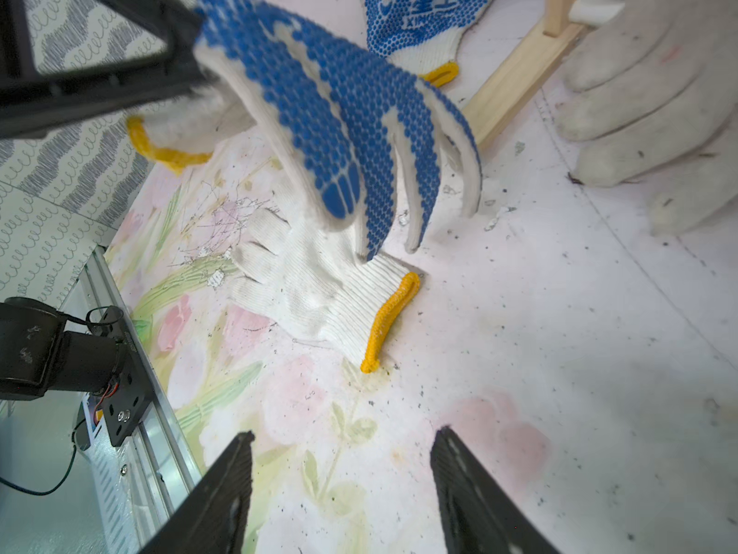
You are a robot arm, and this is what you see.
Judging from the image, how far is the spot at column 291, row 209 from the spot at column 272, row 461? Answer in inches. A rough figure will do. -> 8 inches
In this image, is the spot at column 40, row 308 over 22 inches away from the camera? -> no
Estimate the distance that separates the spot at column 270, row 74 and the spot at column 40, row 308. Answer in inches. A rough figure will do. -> 16 inches
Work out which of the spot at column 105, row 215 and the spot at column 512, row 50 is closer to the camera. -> the spot at column 512, row 50
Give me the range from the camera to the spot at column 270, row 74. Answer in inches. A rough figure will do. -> 4 inches
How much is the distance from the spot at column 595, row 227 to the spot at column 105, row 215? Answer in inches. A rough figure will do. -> 29 inches
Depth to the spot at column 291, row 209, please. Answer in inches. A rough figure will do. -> 12 inches
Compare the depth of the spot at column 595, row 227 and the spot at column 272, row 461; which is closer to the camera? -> the spot at column 595, row 227
